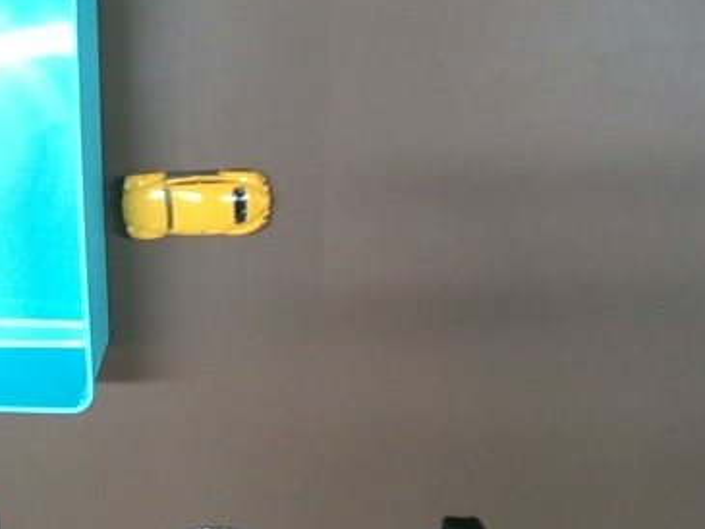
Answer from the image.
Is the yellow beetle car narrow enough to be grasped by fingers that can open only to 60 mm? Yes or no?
Yes.
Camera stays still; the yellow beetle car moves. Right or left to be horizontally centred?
right
